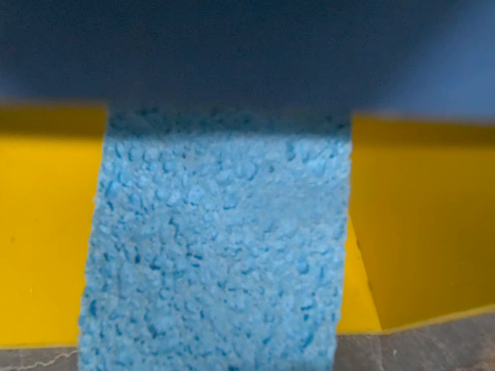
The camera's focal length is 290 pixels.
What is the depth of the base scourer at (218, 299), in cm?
8.0
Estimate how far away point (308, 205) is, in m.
0.08
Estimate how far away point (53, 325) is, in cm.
12.5
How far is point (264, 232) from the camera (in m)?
0.08
